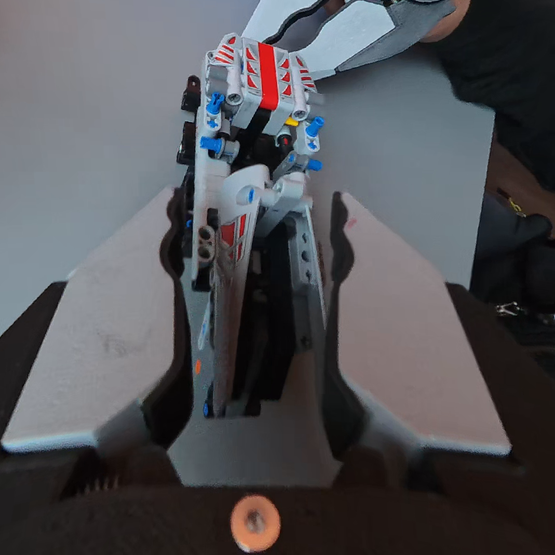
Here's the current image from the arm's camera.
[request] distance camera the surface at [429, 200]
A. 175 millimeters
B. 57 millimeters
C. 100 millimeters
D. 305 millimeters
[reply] D. 305 millimeters
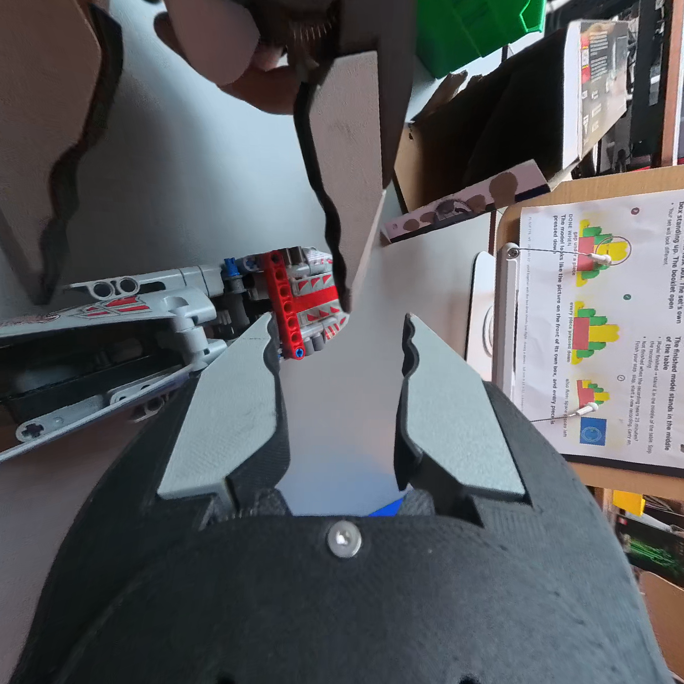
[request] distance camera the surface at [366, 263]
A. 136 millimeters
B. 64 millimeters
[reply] A. 136 millimeters
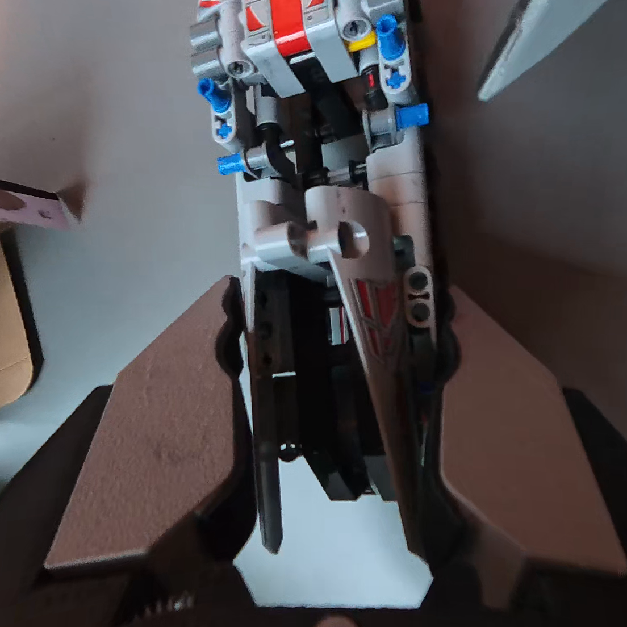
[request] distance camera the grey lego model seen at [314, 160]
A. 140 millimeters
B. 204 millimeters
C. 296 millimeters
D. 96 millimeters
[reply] A. 140 millimeters
